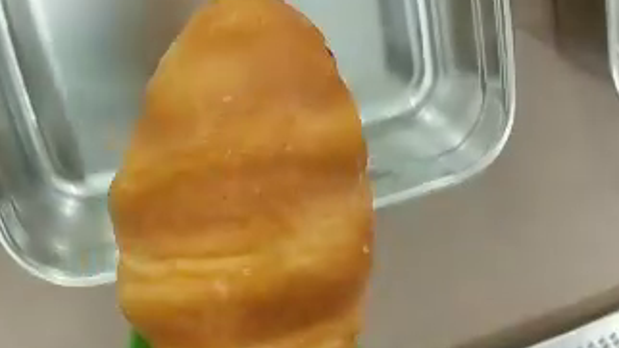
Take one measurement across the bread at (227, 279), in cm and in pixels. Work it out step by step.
Actual size: about 4.1 cm
Edges: (118, 279), (366, 279)
Size in the image = 366 - 118 = 248 px
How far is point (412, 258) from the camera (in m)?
0.32
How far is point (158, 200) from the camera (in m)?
0.11
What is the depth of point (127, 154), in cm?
11.2
